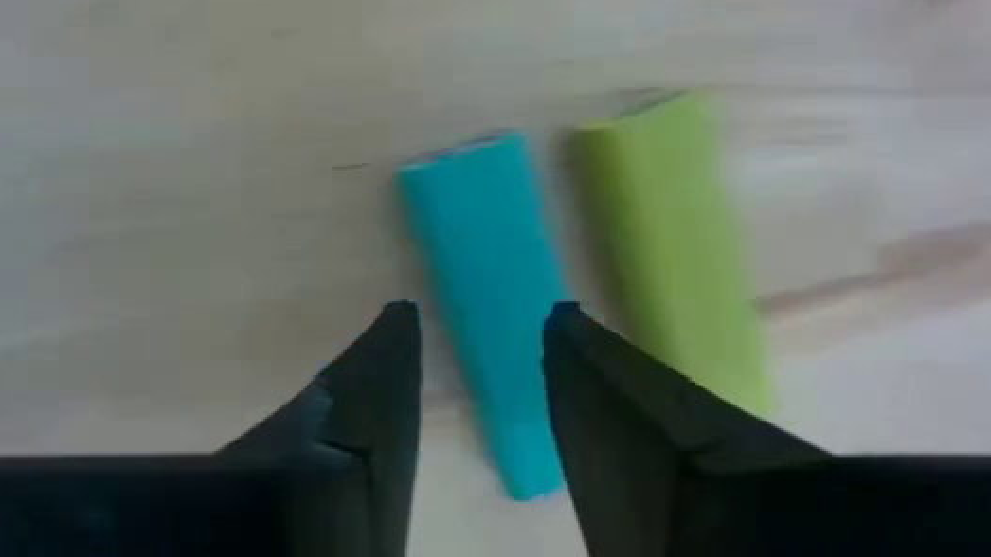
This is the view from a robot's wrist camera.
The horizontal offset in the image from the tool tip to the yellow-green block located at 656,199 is 3.6 centimeters right.
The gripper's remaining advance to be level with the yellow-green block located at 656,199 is 2.1 centimeters.
